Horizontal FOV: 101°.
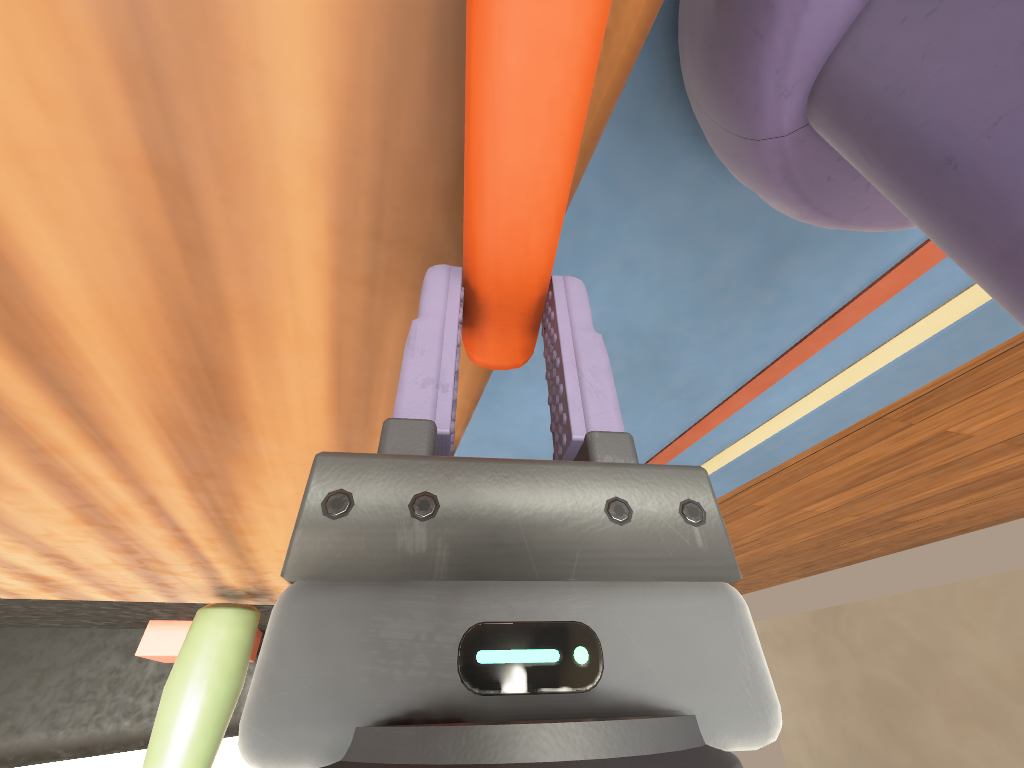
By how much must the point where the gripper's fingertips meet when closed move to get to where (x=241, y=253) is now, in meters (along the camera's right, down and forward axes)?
(-0.084, -0.014, 0.006)

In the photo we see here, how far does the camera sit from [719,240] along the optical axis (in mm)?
666

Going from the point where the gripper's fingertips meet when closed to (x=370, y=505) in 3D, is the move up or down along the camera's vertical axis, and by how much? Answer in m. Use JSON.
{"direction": "down", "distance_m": 0.047}

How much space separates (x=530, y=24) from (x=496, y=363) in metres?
0.085

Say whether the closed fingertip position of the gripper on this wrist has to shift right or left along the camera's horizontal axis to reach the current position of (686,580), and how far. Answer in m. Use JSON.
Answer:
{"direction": "right", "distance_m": 0.029}

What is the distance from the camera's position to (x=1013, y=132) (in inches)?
7.96

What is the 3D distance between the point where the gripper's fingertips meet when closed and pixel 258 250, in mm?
80

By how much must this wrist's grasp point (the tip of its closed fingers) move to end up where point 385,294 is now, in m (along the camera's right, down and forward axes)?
(-0.043, -0.004, 0.021)

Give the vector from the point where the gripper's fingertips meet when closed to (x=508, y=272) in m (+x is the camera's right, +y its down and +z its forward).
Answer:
(0.001, 0.000, -0.021)

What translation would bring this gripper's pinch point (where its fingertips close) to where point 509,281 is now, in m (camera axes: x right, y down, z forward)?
(0.002, 0.001, -0.019)

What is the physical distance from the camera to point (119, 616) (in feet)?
5.181

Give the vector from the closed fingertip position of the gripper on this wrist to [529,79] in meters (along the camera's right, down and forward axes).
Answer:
(0.005, -0.025, -0.054)

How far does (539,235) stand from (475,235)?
15 millimetres

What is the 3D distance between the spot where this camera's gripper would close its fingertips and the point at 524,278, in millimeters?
20

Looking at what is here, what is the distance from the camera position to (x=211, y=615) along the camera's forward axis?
1.578ft

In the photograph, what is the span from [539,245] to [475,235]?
0.051ft

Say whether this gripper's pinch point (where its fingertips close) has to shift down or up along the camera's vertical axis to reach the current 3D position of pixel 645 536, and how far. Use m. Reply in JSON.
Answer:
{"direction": "down", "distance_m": 0.052}

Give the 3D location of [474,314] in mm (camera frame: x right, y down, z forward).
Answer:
(-11, -20, 121)

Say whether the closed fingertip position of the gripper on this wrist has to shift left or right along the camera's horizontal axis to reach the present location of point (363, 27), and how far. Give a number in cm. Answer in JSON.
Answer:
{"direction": "left", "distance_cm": 2.9}

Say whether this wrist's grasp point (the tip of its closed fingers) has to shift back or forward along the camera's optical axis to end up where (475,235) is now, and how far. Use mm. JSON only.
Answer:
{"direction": "back", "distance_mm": 26}
